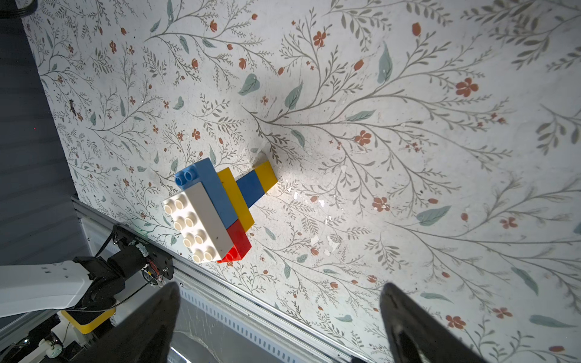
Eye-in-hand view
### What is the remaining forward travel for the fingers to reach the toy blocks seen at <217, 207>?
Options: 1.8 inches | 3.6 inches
3.6 inches

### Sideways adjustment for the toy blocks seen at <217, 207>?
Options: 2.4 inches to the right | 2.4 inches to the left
2.4 inches to the left

